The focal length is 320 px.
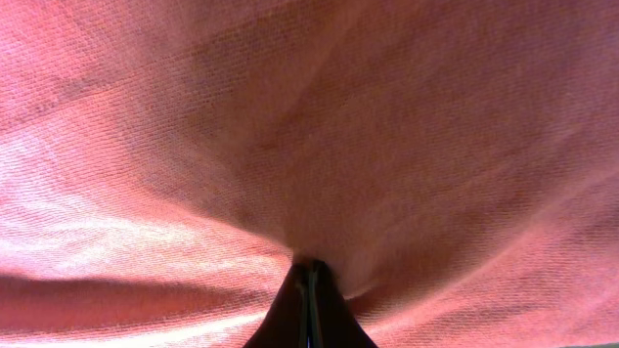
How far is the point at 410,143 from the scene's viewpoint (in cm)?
7.4

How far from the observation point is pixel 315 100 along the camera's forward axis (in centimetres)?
7.0

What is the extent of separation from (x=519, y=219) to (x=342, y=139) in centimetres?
5.0

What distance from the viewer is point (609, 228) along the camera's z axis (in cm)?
8.1

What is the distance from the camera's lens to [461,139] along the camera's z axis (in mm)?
73

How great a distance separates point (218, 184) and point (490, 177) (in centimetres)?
6.7

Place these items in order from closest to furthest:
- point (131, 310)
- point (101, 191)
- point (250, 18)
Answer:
point (250, 18)
point (101, 191)
point (131, 310)

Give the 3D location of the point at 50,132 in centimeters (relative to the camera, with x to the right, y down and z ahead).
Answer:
(-6.3, -1.0, 7.5)

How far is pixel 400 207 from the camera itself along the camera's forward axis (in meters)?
0.082

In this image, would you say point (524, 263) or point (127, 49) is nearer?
point (127, 49)

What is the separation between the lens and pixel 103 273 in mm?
100

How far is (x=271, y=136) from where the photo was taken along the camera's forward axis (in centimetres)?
7.5

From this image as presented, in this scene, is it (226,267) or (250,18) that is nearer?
(250,18)

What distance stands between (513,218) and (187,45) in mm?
87

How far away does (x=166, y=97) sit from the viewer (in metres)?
0.070

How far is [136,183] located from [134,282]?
41 millimetres

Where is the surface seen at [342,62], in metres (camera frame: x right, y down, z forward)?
(0.007, -0.023, 0.066)

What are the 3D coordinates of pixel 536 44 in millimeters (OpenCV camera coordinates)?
(44, -25, 62)

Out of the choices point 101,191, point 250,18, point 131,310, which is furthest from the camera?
point 131,310

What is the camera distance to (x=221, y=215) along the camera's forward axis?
8.5cm

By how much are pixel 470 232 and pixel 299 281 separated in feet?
0.152

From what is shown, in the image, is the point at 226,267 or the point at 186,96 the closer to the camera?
the point at 186,96
